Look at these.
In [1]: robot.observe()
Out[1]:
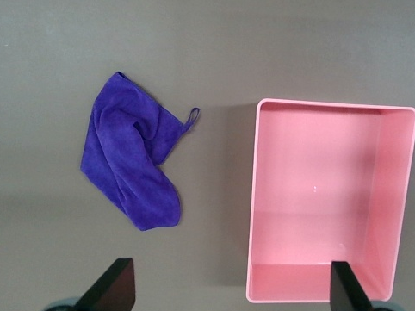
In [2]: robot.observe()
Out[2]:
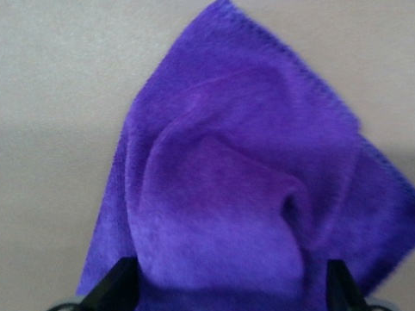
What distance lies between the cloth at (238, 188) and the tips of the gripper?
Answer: 5.2 cm
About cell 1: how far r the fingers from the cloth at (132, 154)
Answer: 41.6 cm
